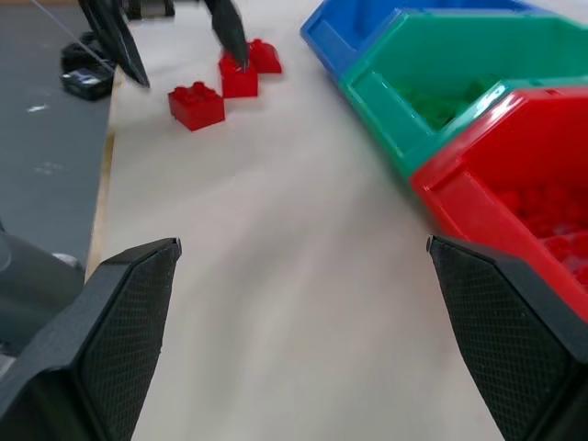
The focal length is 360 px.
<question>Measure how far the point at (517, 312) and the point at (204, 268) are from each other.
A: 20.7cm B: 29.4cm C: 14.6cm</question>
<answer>C</answer>
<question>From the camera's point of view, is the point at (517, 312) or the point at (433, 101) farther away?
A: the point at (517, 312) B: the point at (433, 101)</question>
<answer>B</answer>
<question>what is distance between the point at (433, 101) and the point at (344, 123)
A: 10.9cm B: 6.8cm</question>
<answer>B</answer>
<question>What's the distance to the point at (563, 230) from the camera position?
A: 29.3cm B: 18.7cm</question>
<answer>B</answer>
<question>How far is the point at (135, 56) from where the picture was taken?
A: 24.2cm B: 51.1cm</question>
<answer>A</answer>
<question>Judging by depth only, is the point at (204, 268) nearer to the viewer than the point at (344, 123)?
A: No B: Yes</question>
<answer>B</answer>
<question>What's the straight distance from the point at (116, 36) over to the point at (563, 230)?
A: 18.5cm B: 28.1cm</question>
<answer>B</answer>
